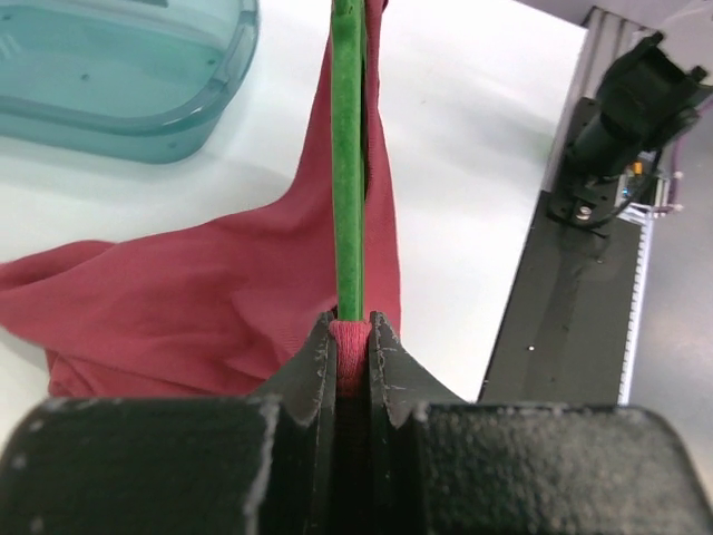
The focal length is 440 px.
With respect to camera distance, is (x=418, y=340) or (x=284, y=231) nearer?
(x=284, y=231)

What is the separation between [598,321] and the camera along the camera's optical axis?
42.2 centimetres

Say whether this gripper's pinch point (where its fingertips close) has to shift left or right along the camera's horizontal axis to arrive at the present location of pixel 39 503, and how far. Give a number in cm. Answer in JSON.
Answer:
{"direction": "left", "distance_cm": 2.1}

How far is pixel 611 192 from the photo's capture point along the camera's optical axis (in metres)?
0.486

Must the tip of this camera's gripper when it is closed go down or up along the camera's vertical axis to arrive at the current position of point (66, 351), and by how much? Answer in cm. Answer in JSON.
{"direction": "down", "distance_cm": 4.0}

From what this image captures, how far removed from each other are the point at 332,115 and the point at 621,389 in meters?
0.404

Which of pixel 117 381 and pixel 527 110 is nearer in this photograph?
pixel 117 381

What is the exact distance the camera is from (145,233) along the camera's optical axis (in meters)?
0.403

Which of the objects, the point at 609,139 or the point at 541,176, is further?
the point at 541,176

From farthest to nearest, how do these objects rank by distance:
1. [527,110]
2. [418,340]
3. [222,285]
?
[527,110] > [418,340] > [222,285]

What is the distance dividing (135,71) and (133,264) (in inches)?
10.50

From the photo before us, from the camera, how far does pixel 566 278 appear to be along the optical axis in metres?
0.439

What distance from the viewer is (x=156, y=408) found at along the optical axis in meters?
0.035

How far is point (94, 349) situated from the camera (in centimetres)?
31.2

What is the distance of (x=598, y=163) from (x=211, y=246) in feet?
1.356

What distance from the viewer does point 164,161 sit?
42.6 cm

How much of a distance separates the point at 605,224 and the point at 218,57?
0.479 m

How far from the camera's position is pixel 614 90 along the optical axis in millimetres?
404

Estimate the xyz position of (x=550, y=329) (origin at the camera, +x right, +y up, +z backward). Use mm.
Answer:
(181, -56, -413)

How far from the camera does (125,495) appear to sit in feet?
0.102

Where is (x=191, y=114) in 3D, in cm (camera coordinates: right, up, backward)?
(-14.3, 13.3, -36.7)

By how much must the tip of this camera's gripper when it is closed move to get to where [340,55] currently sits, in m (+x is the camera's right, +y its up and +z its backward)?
(-0.003, 0.071, 0.042)

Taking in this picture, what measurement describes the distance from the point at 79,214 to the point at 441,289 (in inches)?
13.66

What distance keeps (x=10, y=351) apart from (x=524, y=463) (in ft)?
1.406

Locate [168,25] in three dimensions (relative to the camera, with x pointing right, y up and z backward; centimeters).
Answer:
(-22.7, 29.1, -51.0)

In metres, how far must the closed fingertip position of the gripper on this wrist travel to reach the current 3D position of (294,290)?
0.200

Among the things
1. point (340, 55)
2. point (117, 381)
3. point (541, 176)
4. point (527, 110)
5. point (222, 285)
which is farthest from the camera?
point (527, 110)
